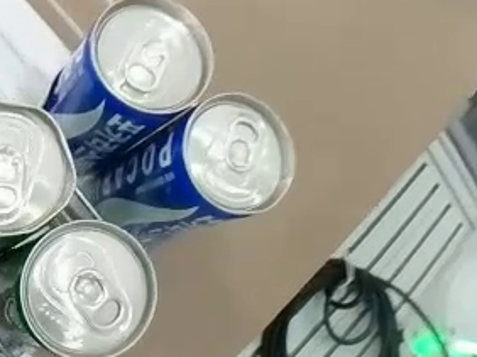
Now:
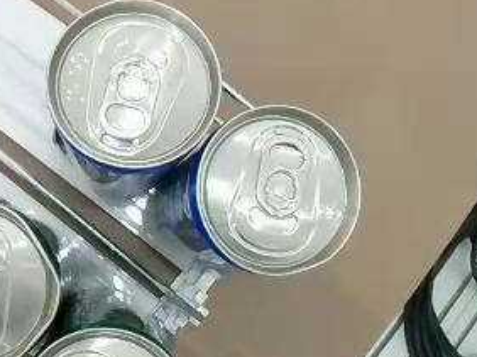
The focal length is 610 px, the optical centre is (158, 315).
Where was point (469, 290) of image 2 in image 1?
[319, 335]
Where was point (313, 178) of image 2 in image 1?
[262, 152]
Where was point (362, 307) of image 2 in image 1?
[245, 309]
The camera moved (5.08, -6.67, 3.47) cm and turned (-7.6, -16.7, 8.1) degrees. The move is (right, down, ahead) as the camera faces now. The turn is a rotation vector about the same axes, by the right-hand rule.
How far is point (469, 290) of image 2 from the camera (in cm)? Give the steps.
In image 1: (319, 335)
Lens distortion: too large to triangulate
Estimated depth ≈ 48.5 cm
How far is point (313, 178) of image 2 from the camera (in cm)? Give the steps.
In image 1: (262, 152)
Lens distortion: too large to triangulate
Estimated depth ≈ 17.7 cm
